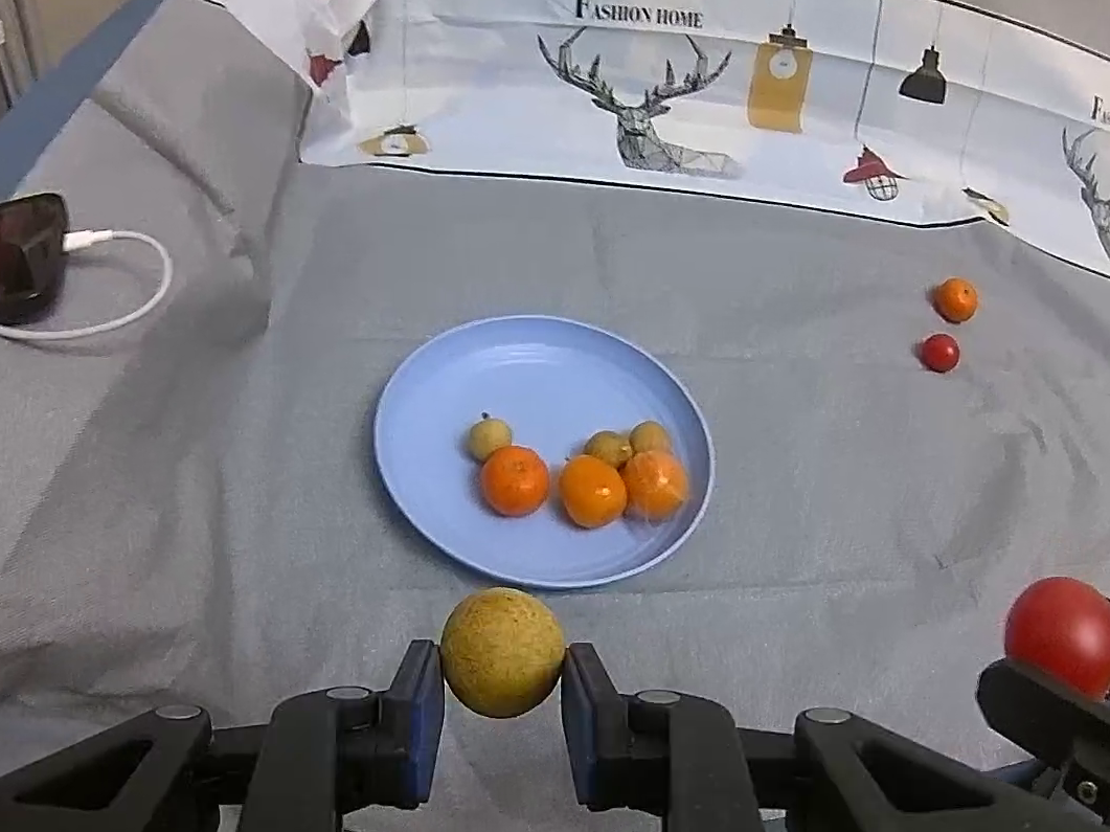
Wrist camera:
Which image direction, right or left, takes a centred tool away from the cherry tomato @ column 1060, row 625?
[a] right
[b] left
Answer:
[b]
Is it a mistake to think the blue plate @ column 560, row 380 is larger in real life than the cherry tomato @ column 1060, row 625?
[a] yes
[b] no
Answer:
[b]
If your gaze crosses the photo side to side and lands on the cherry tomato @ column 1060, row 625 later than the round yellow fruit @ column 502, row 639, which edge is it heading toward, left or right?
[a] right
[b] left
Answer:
[a]
